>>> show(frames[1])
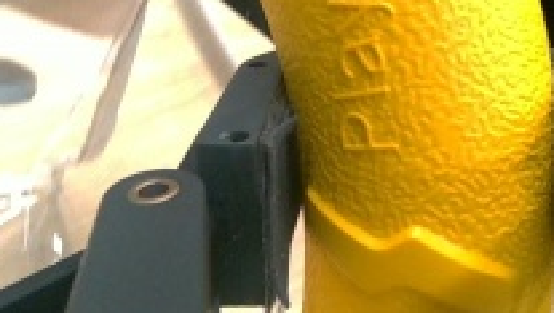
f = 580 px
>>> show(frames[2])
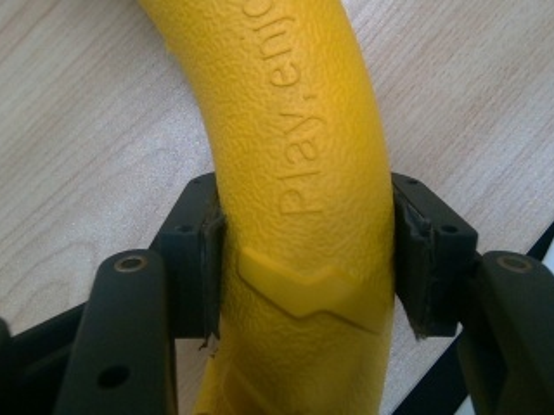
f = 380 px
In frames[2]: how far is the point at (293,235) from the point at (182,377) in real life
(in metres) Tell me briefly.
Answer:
My estimate is 0.056 metres.
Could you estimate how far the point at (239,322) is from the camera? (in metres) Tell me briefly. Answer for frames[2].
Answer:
0.076 metres from the camera.
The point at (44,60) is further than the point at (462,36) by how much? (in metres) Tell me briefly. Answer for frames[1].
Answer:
Depth difference is 0.369 metres.
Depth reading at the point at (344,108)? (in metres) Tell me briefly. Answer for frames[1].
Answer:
Roughly 0.083 metres from the viewpoint.
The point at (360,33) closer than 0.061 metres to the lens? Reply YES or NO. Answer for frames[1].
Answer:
NO
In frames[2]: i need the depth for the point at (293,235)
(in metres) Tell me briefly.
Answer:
That's 0.073 metres.
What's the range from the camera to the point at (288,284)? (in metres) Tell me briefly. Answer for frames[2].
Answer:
Roughly 0.073 metres.
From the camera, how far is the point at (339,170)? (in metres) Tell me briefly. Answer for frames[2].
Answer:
The point at (339,170) sits about 0.073 metres away.
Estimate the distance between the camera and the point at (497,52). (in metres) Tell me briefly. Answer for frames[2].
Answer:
It's about 0.116 metres away.
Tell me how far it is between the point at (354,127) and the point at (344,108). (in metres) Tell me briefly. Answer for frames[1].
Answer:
0.003 metres or so.
